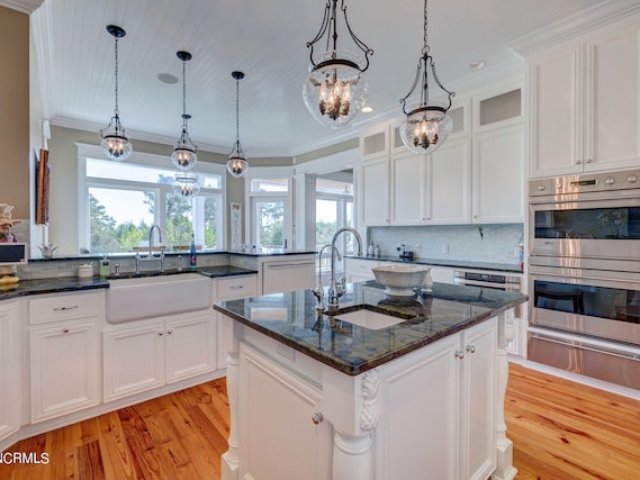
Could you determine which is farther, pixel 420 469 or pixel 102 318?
pixel 102 318

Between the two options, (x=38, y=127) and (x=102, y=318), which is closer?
(x=102, y=318)

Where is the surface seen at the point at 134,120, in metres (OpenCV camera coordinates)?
(-2.92, -1.87, 4.88)

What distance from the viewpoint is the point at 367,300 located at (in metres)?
1.72

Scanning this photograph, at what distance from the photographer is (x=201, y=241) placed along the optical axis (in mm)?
6326

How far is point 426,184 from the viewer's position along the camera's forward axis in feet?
13.2

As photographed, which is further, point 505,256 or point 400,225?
point 400,225

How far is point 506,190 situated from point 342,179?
4.28 meters

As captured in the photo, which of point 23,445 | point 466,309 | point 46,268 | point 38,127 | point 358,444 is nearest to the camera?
point 358,444

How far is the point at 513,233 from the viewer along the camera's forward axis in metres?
3.63

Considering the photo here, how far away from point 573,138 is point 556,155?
0.17m

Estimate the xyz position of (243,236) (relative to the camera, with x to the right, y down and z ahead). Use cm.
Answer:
(-164, -7, 670)

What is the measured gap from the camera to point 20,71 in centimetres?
230

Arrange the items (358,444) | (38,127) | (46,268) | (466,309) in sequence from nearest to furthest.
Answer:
(358,444), (466,309), (46,268), (38,127)

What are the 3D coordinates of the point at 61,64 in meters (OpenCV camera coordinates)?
(-2.70, -1.83, 3.20)

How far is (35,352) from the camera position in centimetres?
200

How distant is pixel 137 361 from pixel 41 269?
3.50 feet

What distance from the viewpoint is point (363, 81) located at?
1.67 m

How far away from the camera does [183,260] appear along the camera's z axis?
10.6ft

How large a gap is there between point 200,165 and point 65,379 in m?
4.73

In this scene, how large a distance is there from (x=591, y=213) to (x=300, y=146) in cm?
482

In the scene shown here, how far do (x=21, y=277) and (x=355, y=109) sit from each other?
2746 mm

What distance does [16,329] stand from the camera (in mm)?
1908
